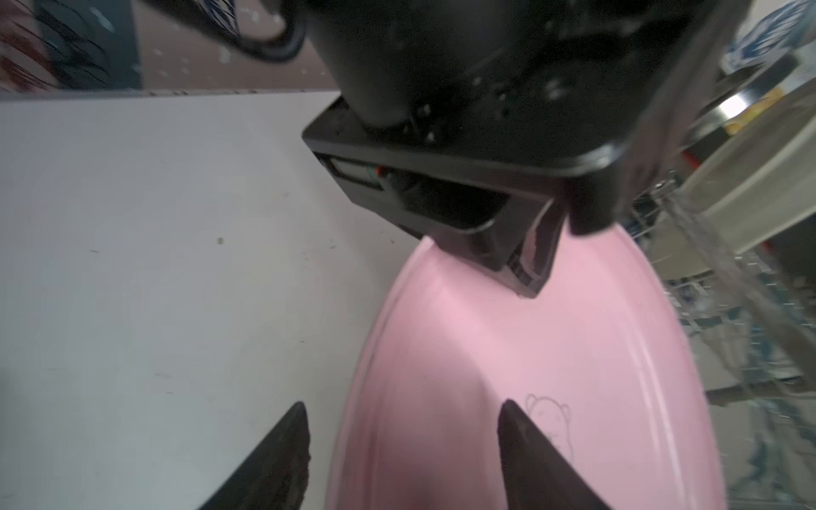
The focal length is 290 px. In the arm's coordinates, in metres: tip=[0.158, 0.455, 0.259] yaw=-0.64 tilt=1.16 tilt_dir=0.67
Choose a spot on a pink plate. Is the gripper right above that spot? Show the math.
Pink plate: pixel (585, 351)
Where the gripper would land: (403, 414)
Gap right in the picture ≈ 0.102 m
Gap up in the picture ≈ 0.032 m
Picture right, in the arm's axes = (cos(yaw), sin(yaw)) = (cos(-0.64), sin(-0.64)) = (0.802, -0.597)
Picture up, in the arm's axes = (-sin(yaw), cos(yaw)) = (0.597, 0.802)
Move = gap right × picture right + gap up × picture up = 0.102 × (0.802, -0.597) + 0.032 × (0.597, 0.802) = (0.101, -0.035) m
Target = tip + move = (0.158, 0.455) + (0.101, -0.035) = (0.259, 0.420) m
Length of the move = √(0.101² + (-0.035)²) = 0.107 m
Lined up (within 0.02 m)? 0.107 ≥ 0.02, so no
